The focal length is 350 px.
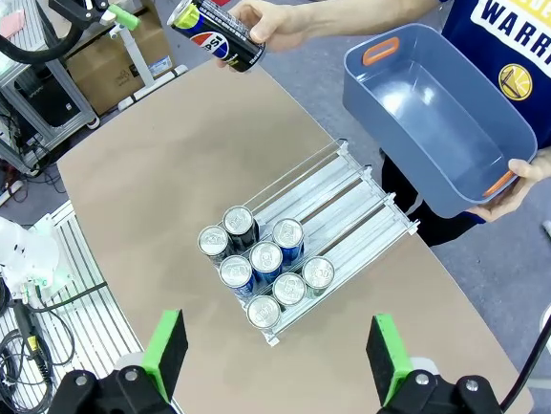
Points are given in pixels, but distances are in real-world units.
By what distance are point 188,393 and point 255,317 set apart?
0.823ft

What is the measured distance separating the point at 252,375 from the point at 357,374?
19.9 cm

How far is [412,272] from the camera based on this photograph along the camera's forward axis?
651 mm

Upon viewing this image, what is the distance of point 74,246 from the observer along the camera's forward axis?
2.758ft

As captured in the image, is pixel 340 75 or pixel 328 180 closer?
pixel 328 180

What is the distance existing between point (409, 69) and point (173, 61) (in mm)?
1740

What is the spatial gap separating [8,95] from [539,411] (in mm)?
3213

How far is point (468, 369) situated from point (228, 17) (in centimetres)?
73.9

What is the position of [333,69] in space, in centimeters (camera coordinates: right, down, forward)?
(35.6, -84.3, 197.0)

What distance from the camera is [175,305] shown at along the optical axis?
645 mm

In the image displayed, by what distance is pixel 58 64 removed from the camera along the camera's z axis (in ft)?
4.556

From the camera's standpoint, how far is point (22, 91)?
1732 mm

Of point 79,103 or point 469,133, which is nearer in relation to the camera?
point 469,133

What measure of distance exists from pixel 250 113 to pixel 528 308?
5.790ft

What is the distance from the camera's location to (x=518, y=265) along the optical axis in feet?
5.044

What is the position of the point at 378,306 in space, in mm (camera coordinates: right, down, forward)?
(201, 192, 629)

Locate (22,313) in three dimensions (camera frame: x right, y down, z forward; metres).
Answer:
(-0.681, 0.276, 0.711)

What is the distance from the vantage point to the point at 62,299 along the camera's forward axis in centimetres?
77.8

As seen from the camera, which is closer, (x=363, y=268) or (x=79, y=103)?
(x=363, y=268)

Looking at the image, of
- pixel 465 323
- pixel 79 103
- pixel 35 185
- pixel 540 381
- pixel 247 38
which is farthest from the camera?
pixel 35 185

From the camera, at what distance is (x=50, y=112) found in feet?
5.560

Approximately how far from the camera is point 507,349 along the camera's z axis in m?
1.385

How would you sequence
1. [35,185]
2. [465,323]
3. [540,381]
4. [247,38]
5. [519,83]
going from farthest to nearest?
[35,185] → [540,381] → [465,323] → [519,83] → [247,38]
